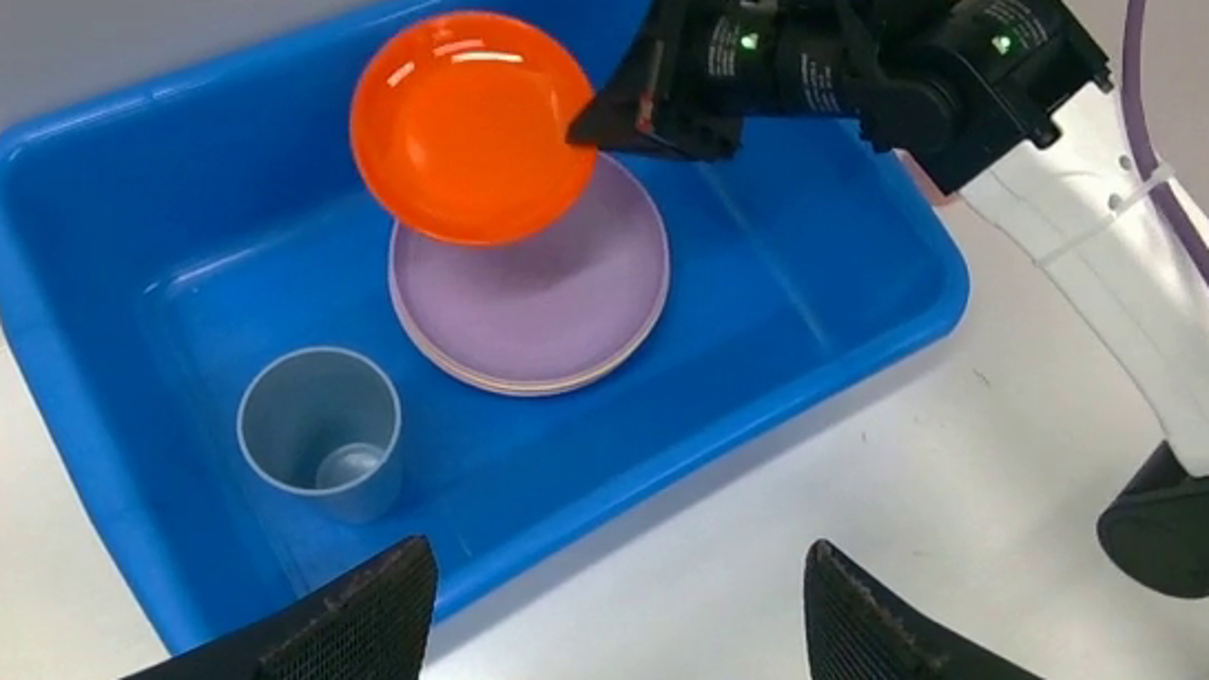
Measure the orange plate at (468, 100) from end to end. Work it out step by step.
Real span ~ 14.7 cm
Edges: (473, 12), (473, 244)
Span in the image = 244 - 12 = 232 px
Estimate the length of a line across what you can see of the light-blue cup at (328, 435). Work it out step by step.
Real span ~ 9.6 cm
Edges: (238, 435), (401, 435)
Span in the image = 401 - 238 = 163 px
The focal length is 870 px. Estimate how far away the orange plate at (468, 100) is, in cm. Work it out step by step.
Distance = focal length * real span / span in the image = 870 * 14.7 / 232 = 55.1 cm
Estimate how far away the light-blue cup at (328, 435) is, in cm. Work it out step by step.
Distance = focal length * real span / span in the image = 870 * 9.6 / 163 = 51.2 cm
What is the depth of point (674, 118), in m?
0.48
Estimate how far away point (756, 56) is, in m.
0.44
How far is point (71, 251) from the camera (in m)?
0.53
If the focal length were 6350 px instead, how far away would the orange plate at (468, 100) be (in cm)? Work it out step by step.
Distance = focal length * real span / span in the image = 6350 * 14.7 / 232 = 402.3 cm
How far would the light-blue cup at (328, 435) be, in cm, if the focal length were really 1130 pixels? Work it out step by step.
Distance = focal length * real span / span in the image = 1130 * 9.6 / 163 = 66.6 cm
